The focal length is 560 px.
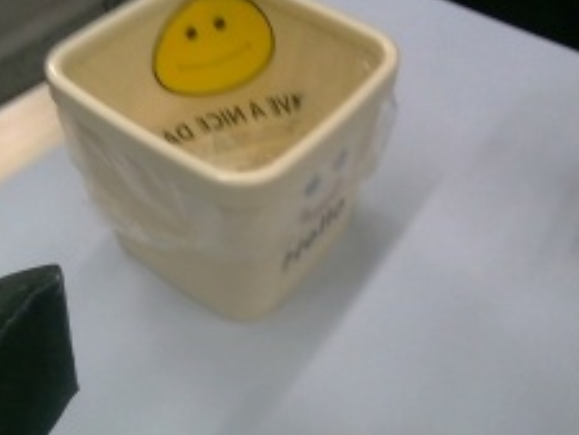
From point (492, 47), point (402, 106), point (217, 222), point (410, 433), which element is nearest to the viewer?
point (217, 222)

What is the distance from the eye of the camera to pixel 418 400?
345 millimetres

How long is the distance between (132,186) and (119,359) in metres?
0.118

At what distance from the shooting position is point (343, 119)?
29.1 centimetres

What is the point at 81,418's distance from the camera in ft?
1.061

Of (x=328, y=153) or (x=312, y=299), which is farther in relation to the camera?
(x=312, y=299)

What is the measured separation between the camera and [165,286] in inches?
15.25

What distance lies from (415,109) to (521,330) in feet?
0.766

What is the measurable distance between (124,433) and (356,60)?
0.266m

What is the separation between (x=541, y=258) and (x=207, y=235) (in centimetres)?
26.7

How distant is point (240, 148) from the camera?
1.421ft

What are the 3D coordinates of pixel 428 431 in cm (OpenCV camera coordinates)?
(8.4, 13.0, 33.3)

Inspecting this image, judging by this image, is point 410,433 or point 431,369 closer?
point 410,433

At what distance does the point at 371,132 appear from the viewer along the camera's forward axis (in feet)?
1.119

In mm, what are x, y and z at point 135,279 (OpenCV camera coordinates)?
(-109, 44, 390)

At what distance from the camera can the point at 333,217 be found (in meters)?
0.381

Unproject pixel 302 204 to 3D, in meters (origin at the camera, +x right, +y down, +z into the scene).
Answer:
(0.007, -0.007, 0.310)

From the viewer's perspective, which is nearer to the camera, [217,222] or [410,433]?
[217,222]

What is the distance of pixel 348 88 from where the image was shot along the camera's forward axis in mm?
370

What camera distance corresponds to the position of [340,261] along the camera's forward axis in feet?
1.348

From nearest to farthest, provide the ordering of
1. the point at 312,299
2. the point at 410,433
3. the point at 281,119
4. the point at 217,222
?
1. the point at 217,222
2. the point at 410,433
3. the point at 312,299
4. the point at 281,119

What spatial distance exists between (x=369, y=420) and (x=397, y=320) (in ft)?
0.248

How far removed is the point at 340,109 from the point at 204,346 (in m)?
0.175
